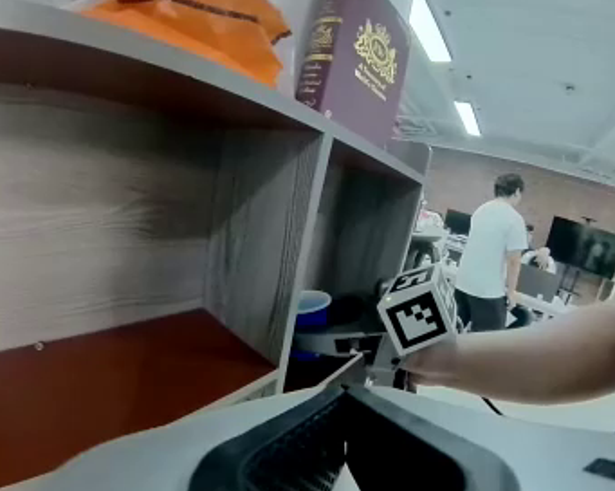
The depth of the point at <284, 156> is 217 millimeters.
The point at <114, 170> appears at a camera distance of 206 millimeters.
Between the point at <370, 18> and the point at <433, 18>, the one closer to the camera is the point at <370, 18>.
By my estimate, the point at <525, 105> is 2530 millimeters from the camera.
